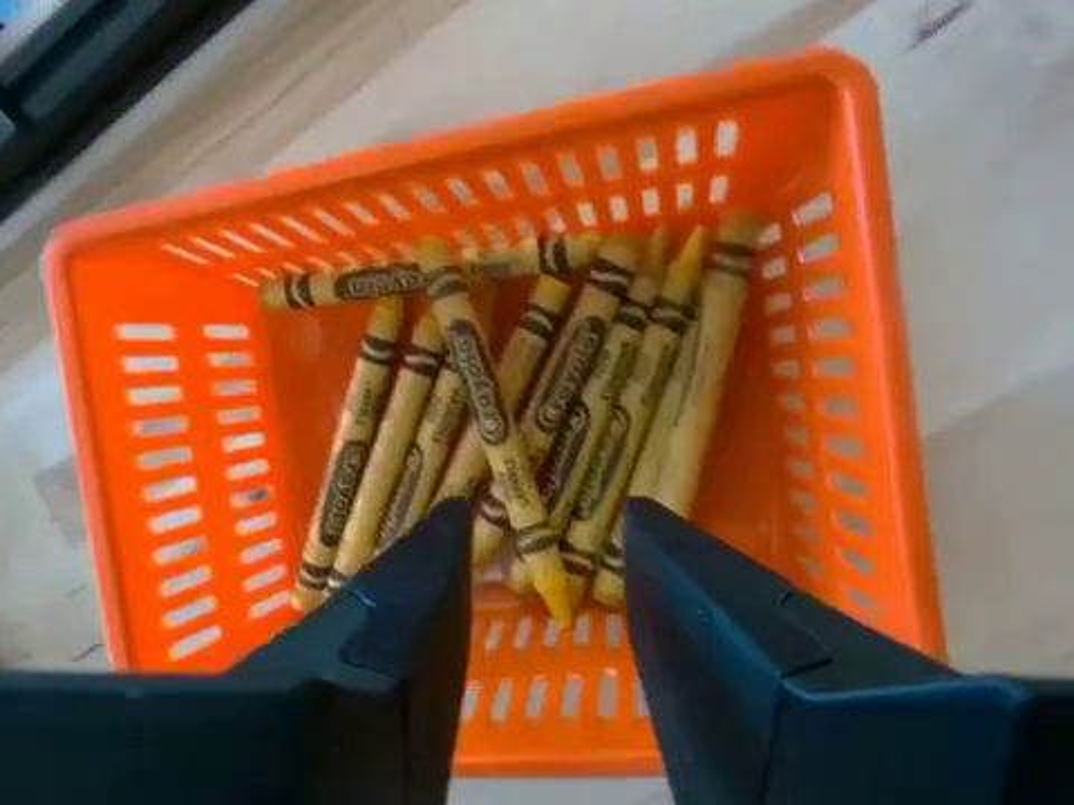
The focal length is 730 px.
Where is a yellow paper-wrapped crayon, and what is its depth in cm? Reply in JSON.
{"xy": [455, 314], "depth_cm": 16.2}
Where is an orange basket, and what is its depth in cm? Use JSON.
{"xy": [206, 376], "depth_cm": 17.1}
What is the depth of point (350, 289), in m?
0.170
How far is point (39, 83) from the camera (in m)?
0.187
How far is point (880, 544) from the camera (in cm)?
11.8
